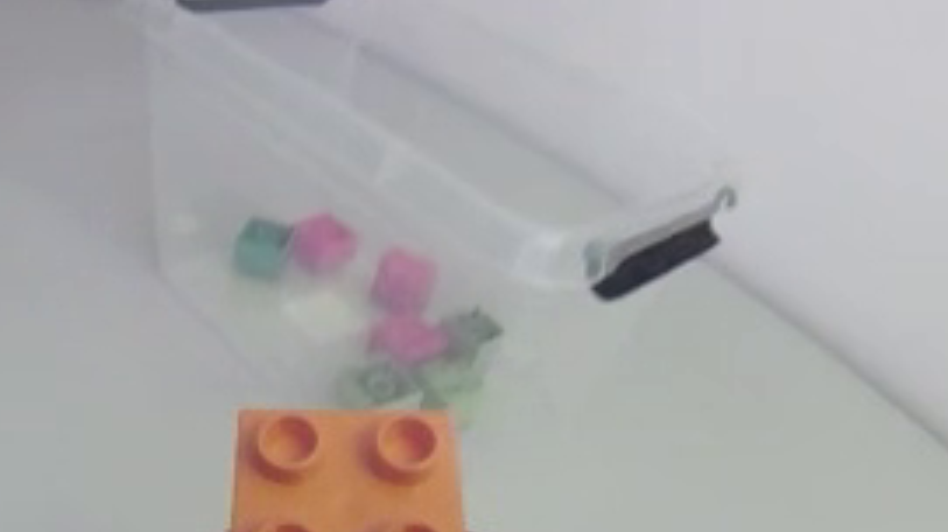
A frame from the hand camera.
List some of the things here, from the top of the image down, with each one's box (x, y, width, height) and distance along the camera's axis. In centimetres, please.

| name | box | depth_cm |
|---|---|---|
| pink cube | [290, 214, 67, 59] | 32.8 |
| green cube | [234, 217, 60, 63] | 37.0 |
| pink cube | [371, 248, 66, 67] | 29.9 |
| green cube | [441, 308, 63, 56] | 28.3 |
| pink cube | [371, 315, 77, 53] | 31.1 |
| green cube | [416, 354, 67, 45] | 30.2 |
| green cube | [336, 364, 87, 46] | 34.9 |

